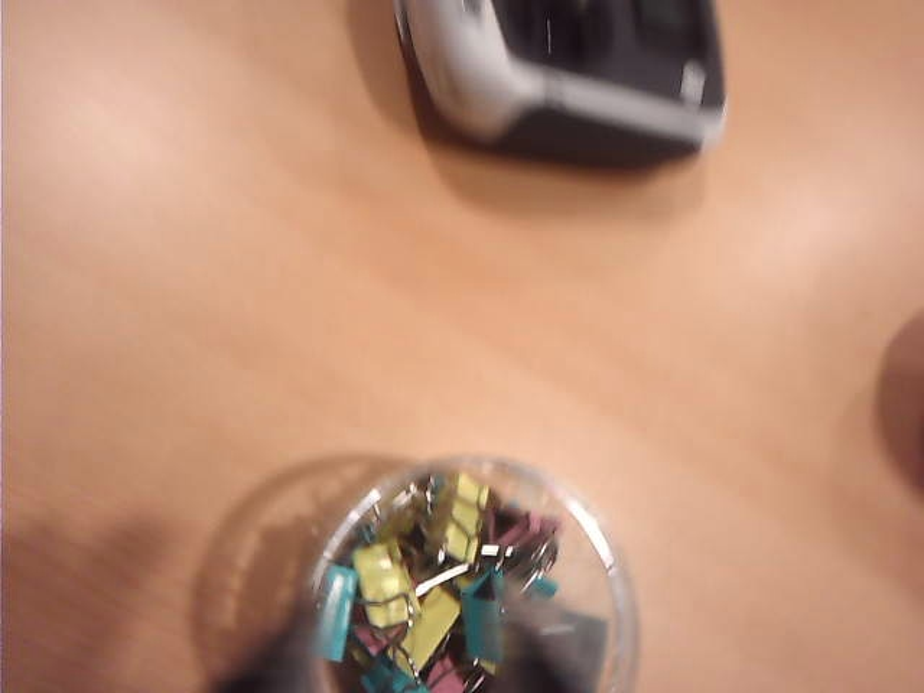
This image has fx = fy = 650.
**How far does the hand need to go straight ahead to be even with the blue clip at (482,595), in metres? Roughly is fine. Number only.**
0.08

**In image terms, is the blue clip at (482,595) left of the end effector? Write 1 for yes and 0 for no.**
0

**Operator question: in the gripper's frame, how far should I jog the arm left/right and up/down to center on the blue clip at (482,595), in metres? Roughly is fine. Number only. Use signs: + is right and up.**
[0.01, -0.09]

